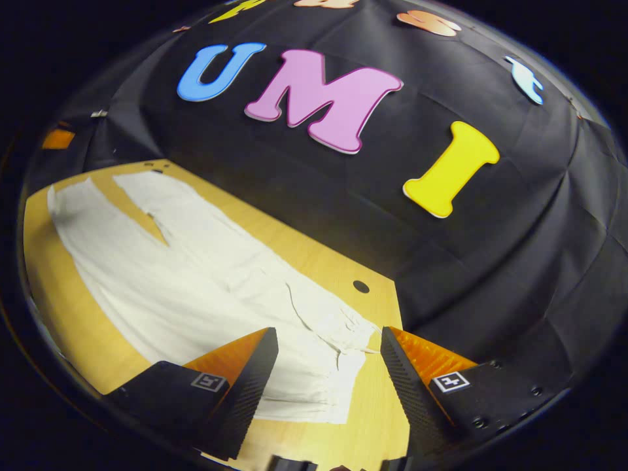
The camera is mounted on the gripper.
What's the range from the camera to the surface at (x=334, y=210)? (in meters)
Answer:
0.642 meters
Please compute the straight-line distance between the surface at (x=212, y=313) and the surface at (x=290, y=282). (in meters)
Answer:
0.202 meters
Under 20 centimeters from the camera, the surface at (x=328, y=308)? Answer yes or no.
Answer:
no
